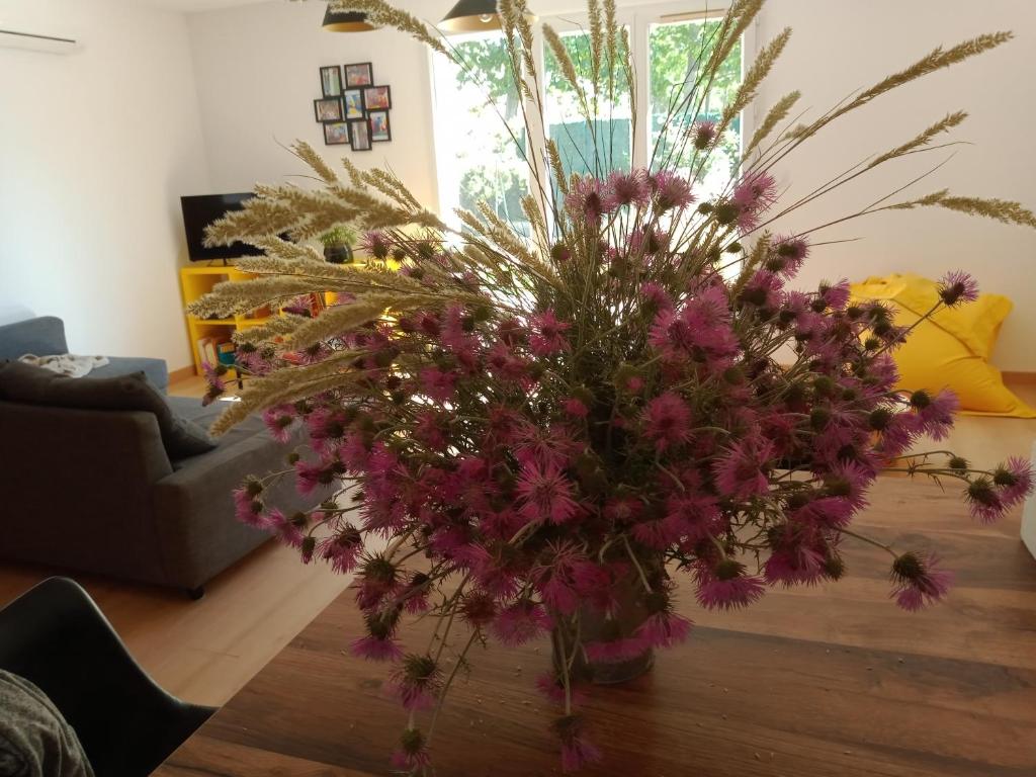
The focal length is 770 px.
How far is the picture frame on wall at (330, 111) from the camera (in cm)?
550.4
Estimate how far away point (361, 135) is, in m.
5.465
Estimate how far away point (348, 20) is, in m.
3.014
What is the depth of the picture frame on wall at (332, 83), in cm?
544.5
